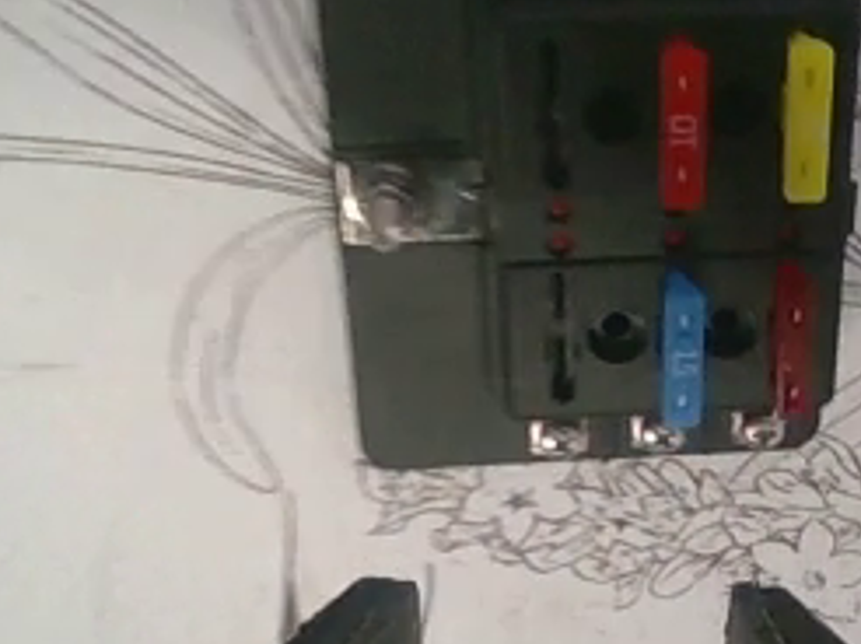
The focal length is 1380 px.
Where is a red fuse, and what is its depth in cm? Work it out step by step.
Position in the image: (687, 64)
Edges: (681, 212), (685, 40)
Size in the image = √((685 − 681)² + (212 − 40)²) = 172 px
Real size ≈ 2.0 cm
Distance from the camera = focal length × real size ÷ size in the image = 1380 × 2.0 ÷ 172 = 16.0 cm
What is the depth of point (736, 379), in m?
0.19
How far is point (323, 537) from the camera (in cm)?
22.0
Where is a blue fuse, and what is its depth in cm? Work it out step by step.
Position in the image: (687, 302)
Edges: (684, 274), (684, 428)
Size in the image = 428 − 274 = 154 px
Real size ≈ 2.0 cm
Distance from the camera = focal length × real size ÷ size in the image = 1380 × 2.0 ÷ 154 = 17.9 cm
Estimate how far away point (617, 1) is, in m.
0.17
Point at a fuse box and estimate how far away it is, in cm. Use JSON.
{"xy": [586, 57], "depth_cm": 16.7}
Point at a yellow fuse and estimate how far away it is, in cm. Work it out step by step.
Position in the image: (810, 75)
Edges: (810, 36), (810, 201)
Size in the image = 201 − 36 = 165 px
Real size ≈ 2.0 cm
Distance from the camera = focal length × real size ÷ size in the image = 1380 × 2.0 ÷ 165 = 16.7 cm
